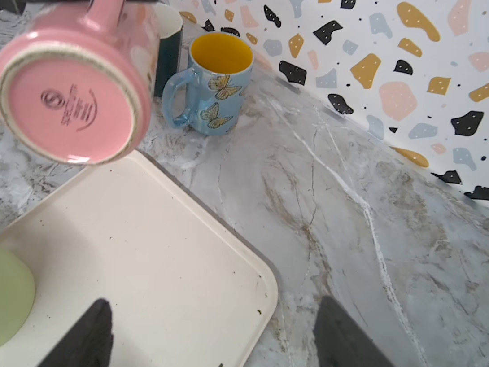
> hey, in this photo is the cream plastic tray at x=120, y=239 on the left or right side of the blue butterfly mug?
left
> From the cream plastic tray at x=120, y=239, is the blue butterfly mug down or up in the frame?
up
